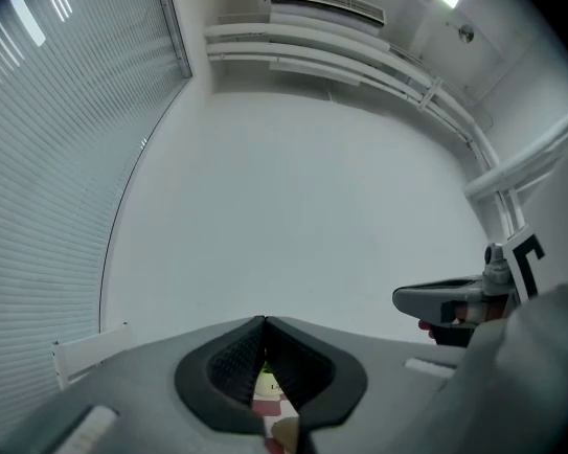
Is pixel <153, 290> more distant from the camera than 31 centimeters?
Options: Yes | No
Yes
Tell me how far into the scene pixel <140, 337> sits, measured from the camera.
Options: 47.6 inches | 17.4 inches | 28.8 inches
17.4 inches
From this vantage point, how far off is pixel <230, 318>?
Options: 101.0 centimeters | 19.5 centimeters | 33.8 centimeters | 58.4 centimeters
58.4 centimeters
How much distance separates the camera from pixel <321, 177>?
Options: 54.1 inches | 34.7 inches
34.7 inches
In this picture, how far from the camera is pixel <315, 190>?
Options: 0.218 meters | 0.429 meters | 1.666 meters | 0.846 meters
0.846 meters
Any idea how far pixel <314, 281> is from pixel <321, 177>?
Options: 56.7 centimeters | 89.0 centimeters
56.7 centimeters
